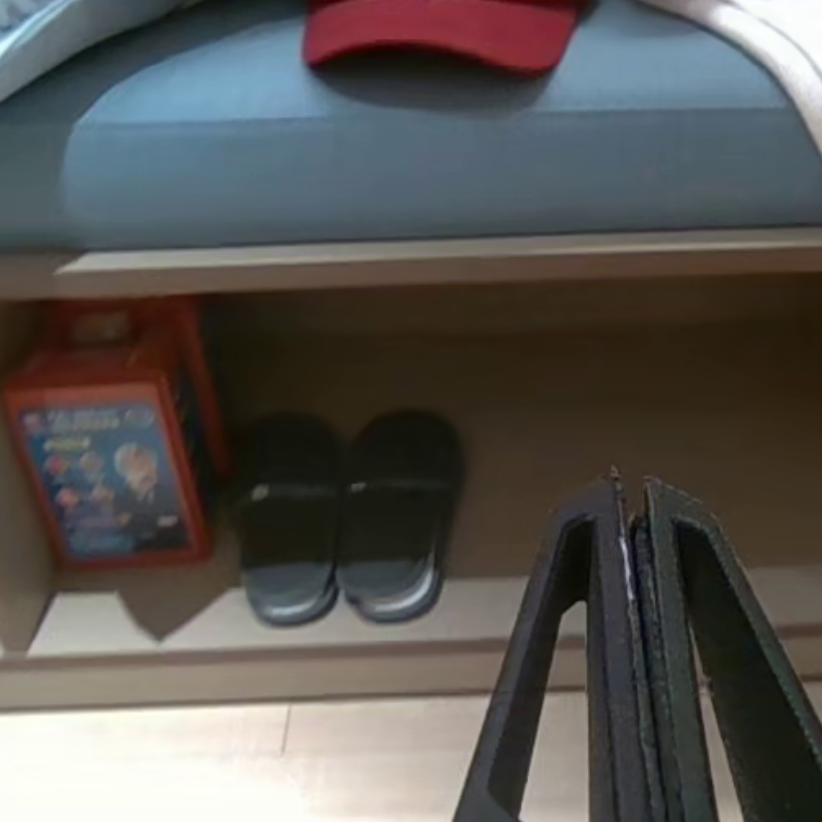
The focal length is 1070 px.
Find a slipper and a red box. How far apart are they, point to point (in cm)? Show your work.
Slipper: pixel (397, 481), depth: about 101.6 cm
Red box: pixel (108, 396), depth: about 86.2 cm
Gap in the image plane: about 22.3 cm
Depth gap = 101.6 - 86.2 = 15.4 cm
Total distance = sqrt(gap in the image plane^2 + depth gap^2) = sqrt(22.3^2 + 15.4^2) = 27.1 cm
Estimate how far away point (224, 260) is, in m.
0.68
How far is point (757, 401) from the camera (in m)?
1.16
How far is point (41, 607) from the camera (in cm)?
93.3
